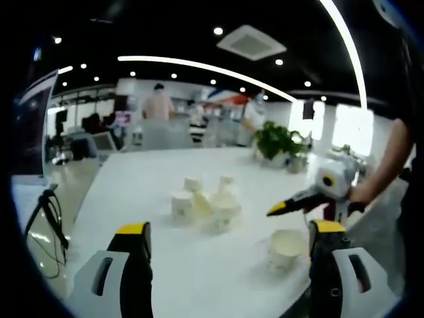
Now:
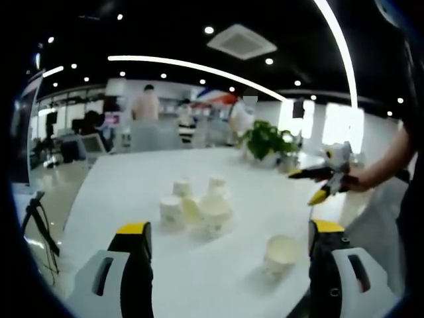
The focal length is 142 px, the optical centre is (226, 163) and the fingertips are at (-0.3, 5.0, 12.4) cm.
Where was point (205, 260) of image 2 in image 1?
[212, 252]
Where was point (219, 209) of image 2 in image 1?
[228, 204]
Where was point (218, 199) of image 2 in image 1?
[227, 196]
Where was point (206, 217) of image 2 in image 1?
[215, 212]
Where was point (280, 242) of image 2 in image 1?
[286, 235]
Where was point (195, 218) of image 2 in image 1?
[204, 213]
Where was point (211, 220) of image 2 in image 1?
[220, 215]
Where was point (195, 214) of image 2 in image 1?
[205, 208]
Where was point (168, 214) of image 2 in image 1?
[180, 208]
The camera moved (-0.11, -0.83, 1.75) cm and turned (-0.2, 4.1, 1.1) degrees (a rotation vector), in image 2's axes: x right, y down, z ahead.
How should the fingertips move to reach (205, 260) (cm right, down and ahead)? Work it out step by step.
Match in image 1: (212, 252)
Lens distortion: too large to triangulate
Depth by eye ~ 23.8 cm
Right of the camera ~ -4.3 cm
Down from the camera ~ 19.8 cm
From the fingertips = (right, down, depth) - fingertips = (-4.3, 19.8, 23.8) - (-0.3, 5.0, 12.4) = (-4.0, 14.8, 11.4) cm
Between the fingers? no
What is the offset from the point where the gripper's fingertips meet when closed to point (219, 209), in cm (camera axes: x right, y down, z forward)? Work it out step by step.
Match in image 1: (228, 204)
Lens distortion: small
With the camera's turn undone = (228, 204) rotated by (0.2, -4.1, -1.1) degrees = (219, 204)
Disparity in y = 204 - 209 = -5 px, too small to triangulate
Depth by eye ~ 30.2 cm
Right of the camera ~ -1.5 cm
Down from the camera ~ 10.2 cm
From the fingertips = (right, down, depth) - fingertips = (-1.5, 10.2, 30.2) - (-0.3, 5.0, 12.4) = (-1.2, 5.2, 17.8) cm
Between the fingers? no
